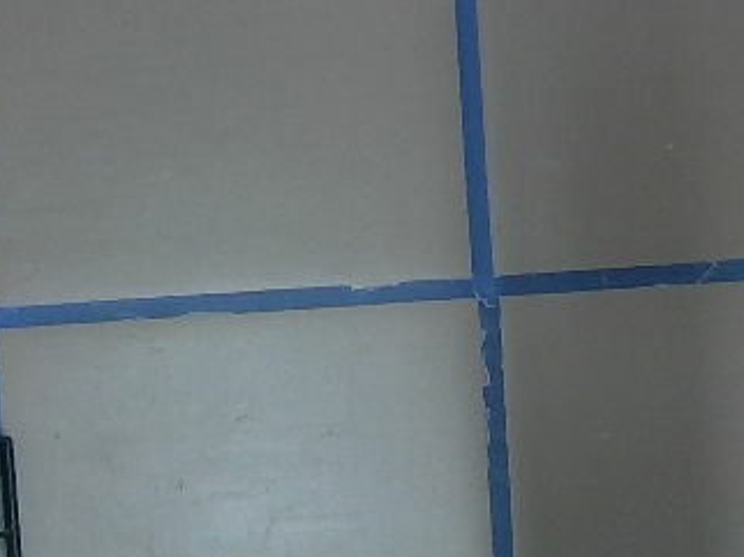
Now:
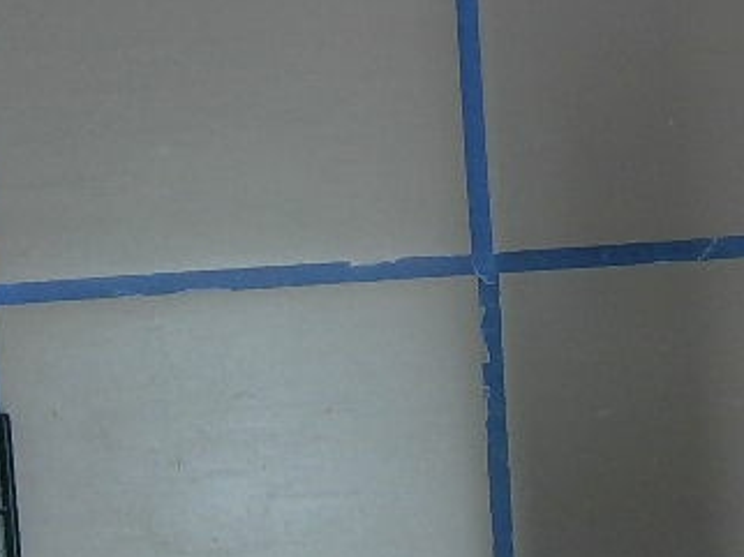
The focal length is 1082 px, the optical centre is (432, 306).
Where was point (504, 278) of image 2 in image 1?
[504, 301]
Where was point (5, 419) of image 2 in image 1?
[8, 442]
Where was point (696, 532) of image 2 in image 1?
[697, 554]
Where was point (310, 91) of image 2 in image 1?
[312, 116]
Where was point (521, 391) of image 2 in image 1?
[521, 414]
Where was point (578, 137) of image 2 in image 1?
[578, 161]
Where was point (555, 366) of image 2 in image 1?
[556, 388]
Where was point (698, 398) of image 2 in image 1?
[699, 421]
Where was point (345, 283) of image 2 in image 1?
[346, 306]
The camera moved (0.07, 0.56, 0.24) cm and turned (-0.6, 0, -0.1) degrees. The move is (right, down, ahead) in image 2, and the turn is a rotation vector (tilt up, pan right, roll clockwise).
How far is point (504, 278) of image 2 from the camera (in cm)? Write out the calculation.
Same point in image 1: (504, 301)
Lens distortion: small
Without the rotation = (504, 301) rotated by (0.6, 0, 0.1) degrees = (504, 290)
Disparity in y = 290 - 278 = 12 px
Pixels from centre = 290 - 306 = -16 px
Depth = (focal length * move down - pixels from centre * move ahead) / disparity = (1082 * 0.56 - (-16) * 0.24) / 12 = (605.92 - (-3.84)) / 12 = 609.76 / 12 = 50.8 cm
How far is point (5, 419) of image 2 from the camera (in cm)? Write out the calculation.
Same point in image 1: (8, 442)
Lens distortion: small
Without the rotation = (8, 442) rotated by (0.6, 0, 0.1) degrees = (8, 430)
Disparity in y = 430 - 419 = 11 px
Pixels from centre = 430 - 306 = 124 px
Depth = (focal length * move down - pixels from centre * move ahead) / disparity = (1082 * 0.56 - 124 * 0.24) / 11 = (605.92 - 29.76) / 11 = 576.16 / 11 = 52.4 cm
